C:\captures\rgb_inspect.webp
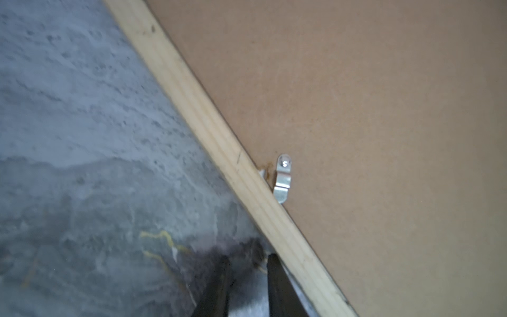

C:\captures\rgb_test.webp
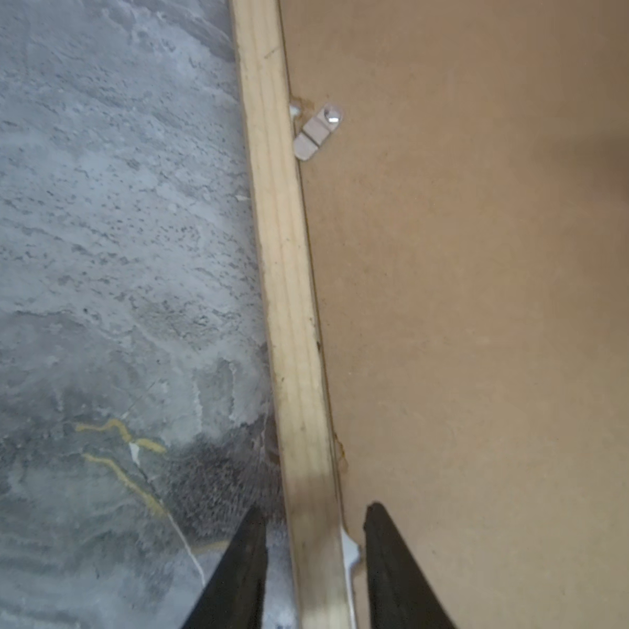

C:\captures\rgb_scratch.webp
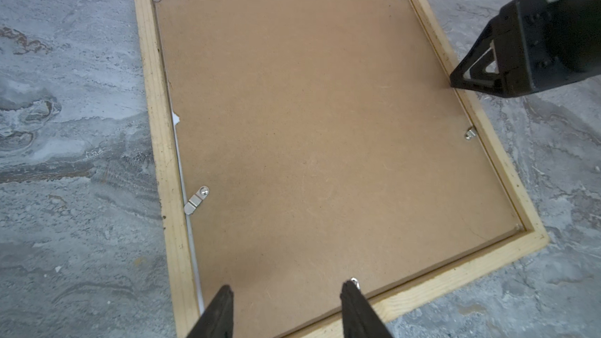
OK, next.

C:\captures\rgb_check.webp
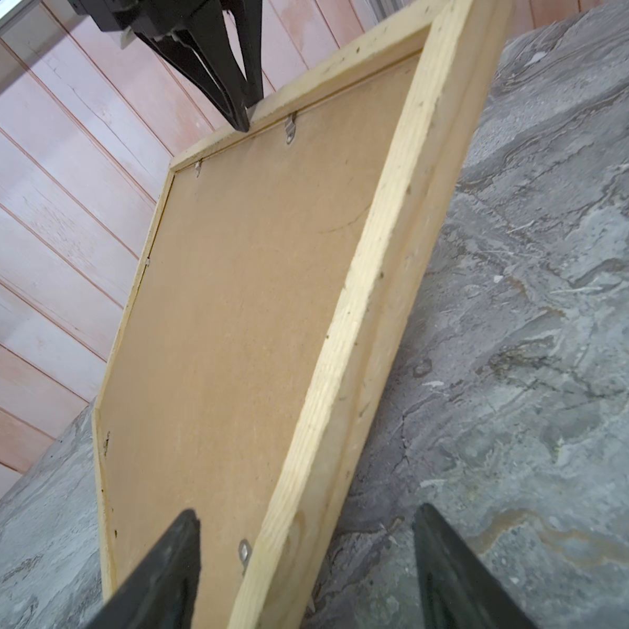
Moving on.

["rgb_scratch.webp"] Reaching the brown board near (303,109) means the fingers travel 2.0 centimeters to the right, 2.7 centimeters up and 16.9 centimeters forward.
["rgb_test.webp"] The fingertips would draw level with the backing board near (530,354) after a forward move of 5.1 centimeters.
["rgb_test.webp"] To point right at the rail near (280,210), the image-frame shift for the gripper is up.
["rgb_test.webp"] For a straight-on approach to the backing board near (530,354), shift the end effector 8.3 centimeters to the right and 1.9 centimeters up.
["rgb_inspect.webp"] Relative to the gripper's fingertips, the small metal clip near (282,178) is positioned 2.1 centimeters to the right, 3.4 centimeters up and 2.8 centimeters forward.
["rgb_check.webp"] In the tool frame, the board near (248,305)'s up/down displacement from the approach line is 1.1 centimeters up.
